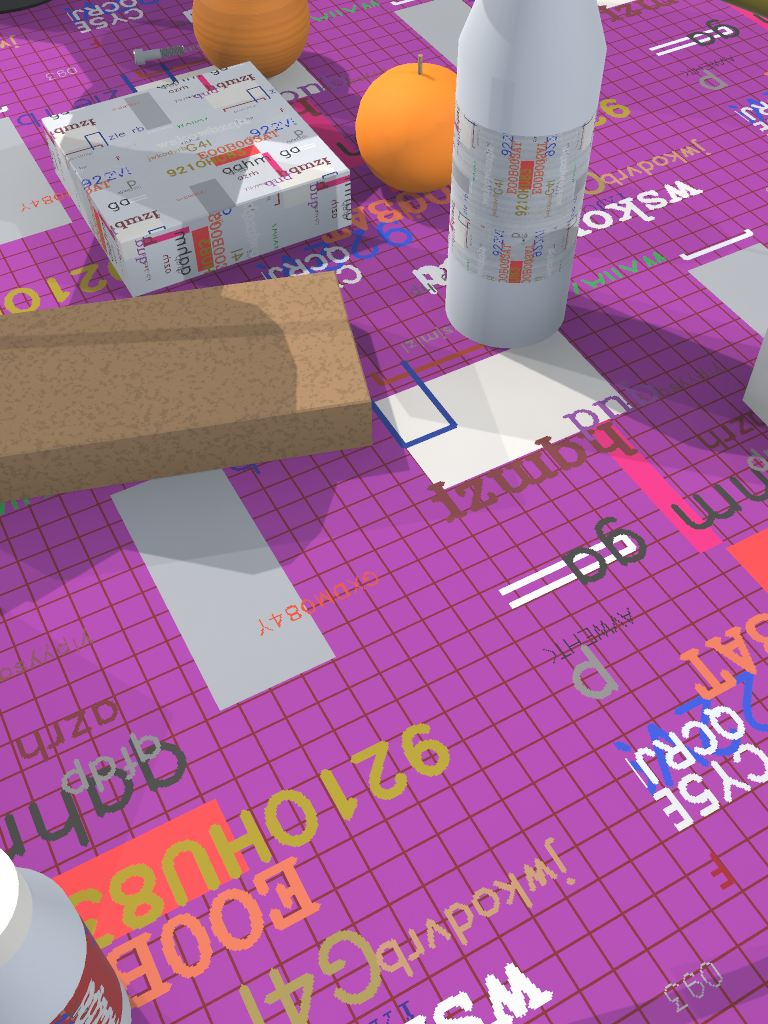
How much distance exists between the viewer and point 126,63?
0.71 meters

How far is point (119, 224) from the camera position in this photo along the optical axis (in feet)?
1.78

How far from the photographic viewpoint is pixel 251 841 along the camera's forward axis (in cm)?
38.1

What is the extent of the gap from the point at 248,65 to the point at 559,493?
1.093ft

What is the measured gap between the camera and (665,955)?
356mm

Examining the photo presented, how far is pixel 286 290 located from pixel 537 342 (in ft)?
0.41

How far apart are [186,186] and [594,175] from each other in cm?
23.1

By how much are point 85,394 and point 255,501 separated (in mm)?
87

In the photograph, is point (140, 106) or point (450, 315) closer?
point (450, 315)

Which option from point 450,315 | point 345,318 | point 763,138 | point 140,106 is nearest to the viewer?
point 345,318

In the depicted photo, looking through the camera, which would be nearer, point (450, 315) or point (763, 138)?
point (450, 315)

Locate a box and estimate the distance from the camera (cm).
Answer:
(197, 176), 56.9 cm

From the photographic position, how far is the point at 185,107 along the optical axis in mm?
610

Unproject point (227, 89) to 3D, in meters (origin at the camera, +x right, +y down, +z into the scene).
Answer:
(-0.088, -0.237, 0.621)

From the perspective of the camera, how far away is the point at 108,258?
1.911 feet

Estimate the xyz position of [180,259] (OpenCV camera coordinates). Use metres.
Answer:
(-0.103, -0.128, 0.559)

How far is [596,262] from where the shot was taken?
0.58m

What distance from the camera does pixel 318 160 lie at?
57.7 cm
